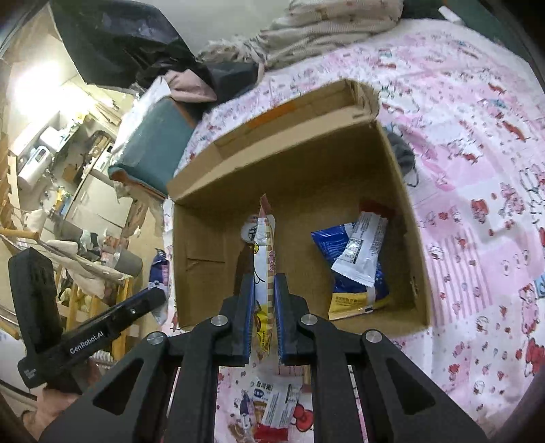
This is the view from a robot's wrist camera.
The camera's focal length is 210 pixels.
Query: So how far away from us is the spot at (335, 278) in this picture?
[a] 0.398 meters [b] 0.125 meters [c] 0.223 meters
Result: c
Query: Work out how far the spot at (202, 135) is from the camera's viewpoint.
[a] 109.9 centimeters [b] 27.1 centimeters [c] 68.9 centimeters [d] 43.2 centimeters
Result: c
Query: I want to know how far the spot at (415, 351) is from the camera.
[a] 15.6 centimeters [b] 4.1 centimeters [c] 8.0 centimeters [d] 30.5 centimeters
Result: a
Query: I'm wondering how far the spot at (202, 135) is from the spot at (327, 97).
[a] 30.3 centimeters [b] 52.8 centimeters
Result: b
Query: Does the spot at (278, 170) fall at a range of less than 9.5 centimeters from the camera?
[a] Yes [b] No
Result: b
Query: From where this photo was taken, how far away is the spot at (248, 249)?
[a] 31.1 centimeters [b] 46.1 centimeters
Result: a
